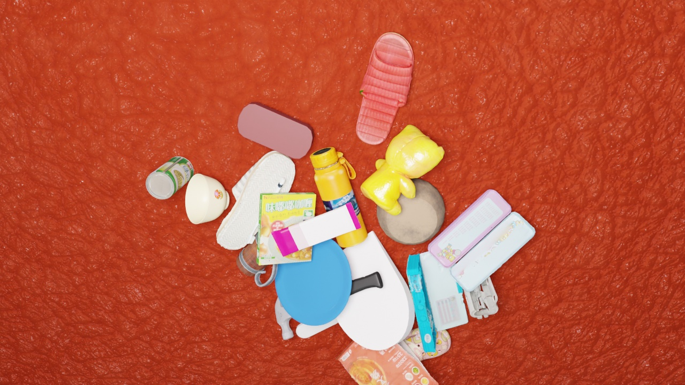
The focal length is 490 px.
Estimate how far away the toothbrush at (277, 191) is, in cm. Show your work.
Opposite edges: (282, 177), (249, 239)
Physical size across the view ≈ 16.6 cm
Apparent size = √((282 - 249)² + (239 - 177)²) = 70 px
Distance = focal length × physical size / apparent size = 490 × 16.6 / 70 = 116.2 cm
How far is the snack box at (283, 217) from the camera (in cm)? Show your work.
Opposite edges: (284, 193), (284, 263)
Physical size across the view ≈ 16.5 cm
Apparent size = 263 - 193 = 70 px
Distance = focal length × physical size / apparent size = 490 × 16.5 / 70 = 115.5 cm
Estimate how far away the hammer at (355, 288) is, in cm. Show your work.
Opposite edges: (275, 314), (383, 285)
Physical size across the view ≈ 27.7 cm
Apparent size = √((383 - 275)² + (314 - 285)²) = 112 px
Distance = focal length × physical size / apparent size = 490 × 27.7 / 112 = 121.2 cm
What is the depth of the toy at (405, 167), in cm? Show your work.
Opposite edges: (427, 136), (377, 205)
Physical size across the view ≈ 18.7 cm
Apparent size = √((427 - 377)² + (205 - 136)²) = 85 px
Distance = focal length × physical size / apparent size = 490 × 18.7 / 85 = 107.8 cm
